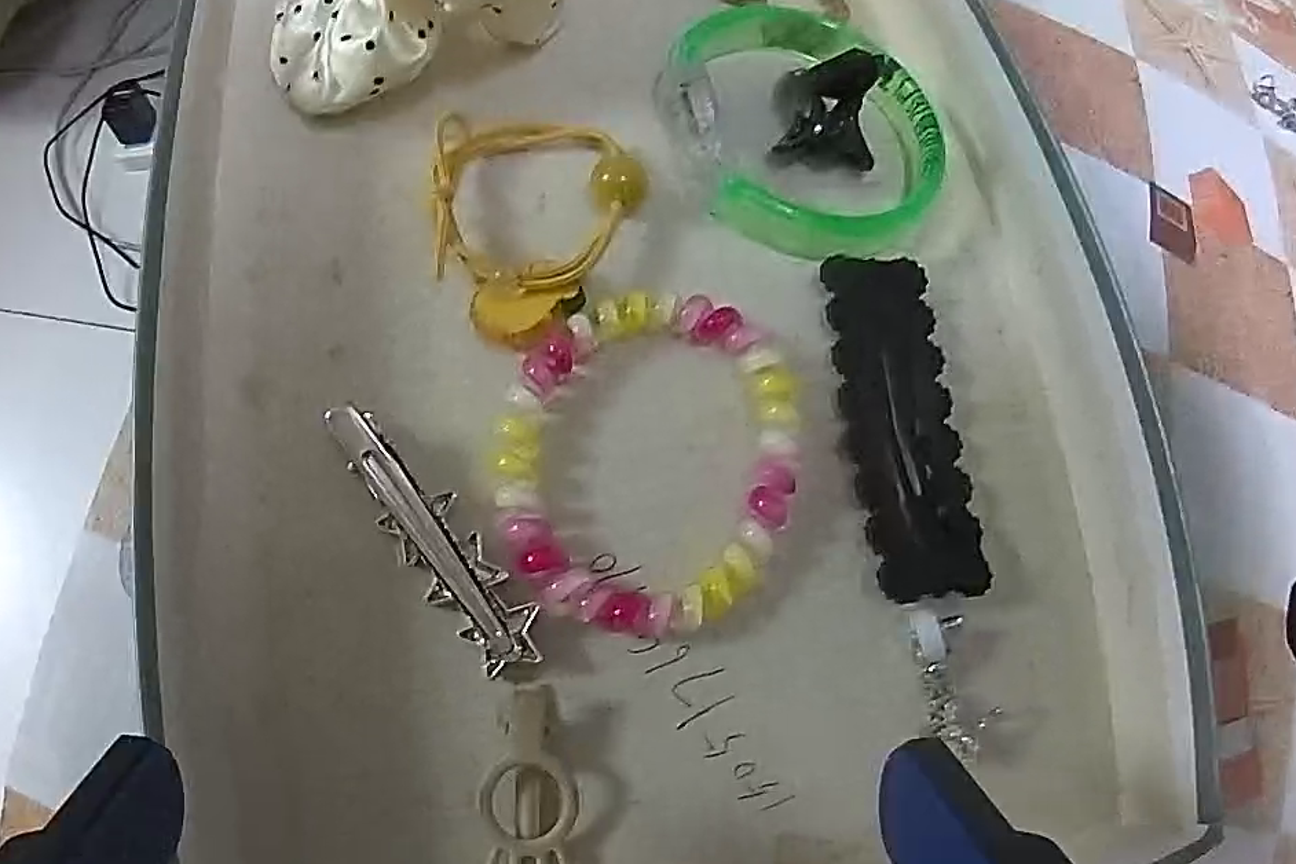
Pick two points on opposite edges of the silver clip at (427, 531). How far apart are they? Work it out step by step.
True span ≈ 6.5 cm
Edges: (335, 408), (527, 663)
Span in the image = √((527 - 335)² + (663 - 408)²) = 319 px
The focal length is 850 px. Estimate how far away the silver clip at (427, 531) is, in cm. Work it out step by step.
Depth = focal length × true span / span in the image = 850 × 6.5 / 319 = 17.3 cm
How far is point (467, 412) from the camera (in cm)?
18.1
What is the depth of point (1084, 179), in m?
0.207
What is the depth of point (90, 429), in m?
0.789
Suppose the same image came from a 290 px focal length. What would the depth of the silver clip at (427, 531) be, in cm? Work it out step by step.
Depth = focal length × true span / span in the image = 290 × 6.5 / 319 = 5.9 cm
